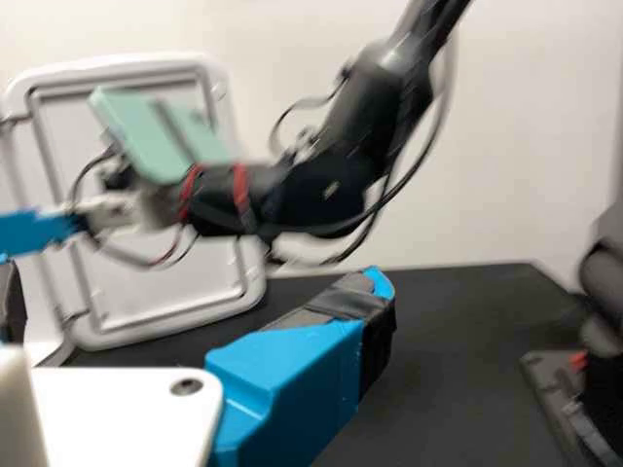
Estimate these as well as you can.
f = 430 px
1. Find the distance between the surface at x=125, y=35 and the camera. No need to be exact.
About 68cm
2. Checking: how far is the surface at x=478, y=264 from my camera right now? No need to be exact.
About 73cm
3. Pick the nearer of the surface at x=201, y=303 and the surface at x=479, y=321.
The surface at x=479, y=321
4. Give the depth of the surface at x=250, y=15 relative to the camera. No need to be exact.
About 67cm
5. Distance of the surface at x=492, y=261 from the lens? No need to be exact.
About 74cm
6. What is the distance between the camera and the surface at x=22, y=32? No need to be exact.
About 67cm
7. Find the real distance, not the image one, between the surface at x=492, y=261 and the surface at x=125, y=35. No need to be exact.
About 69cm
